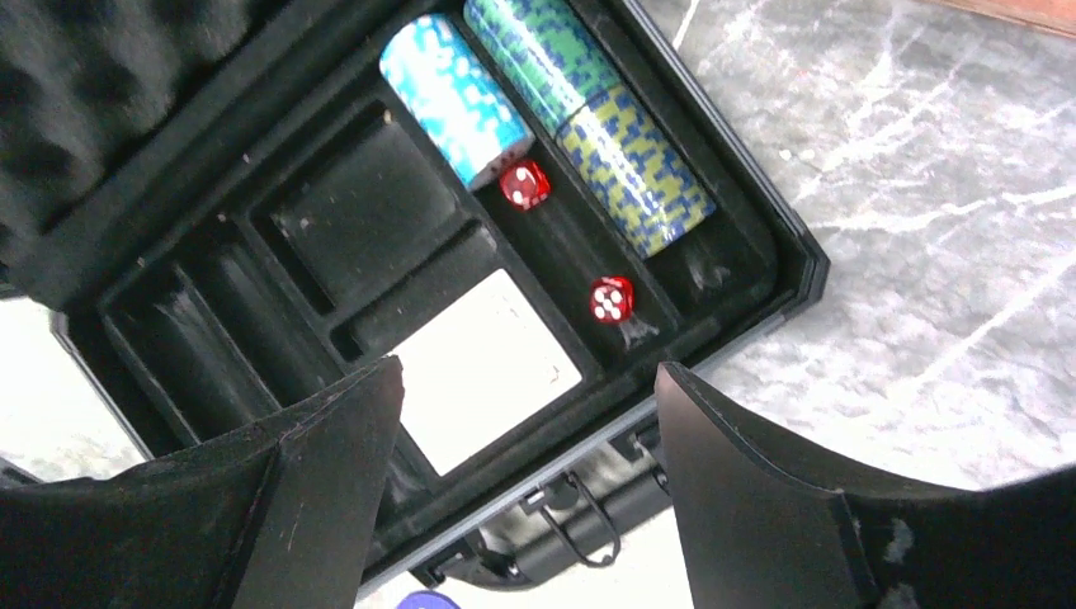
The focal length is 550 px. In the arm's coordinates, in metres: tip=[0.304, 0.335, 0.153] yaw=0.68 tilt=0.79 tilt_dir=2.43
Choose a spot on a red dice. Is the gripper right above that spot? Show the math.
Red dice: at (610, 291)
Going straight down, the gripper lands at: (582, 316)
Error right in the image ≈ 0.015 m
Error up in the image ≈ 0.014 m
Image right, in the arm's axes = (cos(yaw), sin(yaw)) = (cos(0.68), sin(0.68)) = (0.778, 0.629)
Image up, in the arm's axes = (-sin(yaw), cos(yaw)) = (-0.629, 0.778)
Move = error right * image right + error up * image up = 0.015 * (0.778, 0.629) + 0.014 * (-0.629, 0.778) = (0.003, 0.020) m
New position = tip + move = (0.304, 0.335) + (0.003, 0.020) = (0.307, 0.355) m
Distance to move = sqrt(0.003^2 + 0.020^2) = 0.02022 m
Lined up (within 0.02 m)? 0.02022 >= 0.02, so no
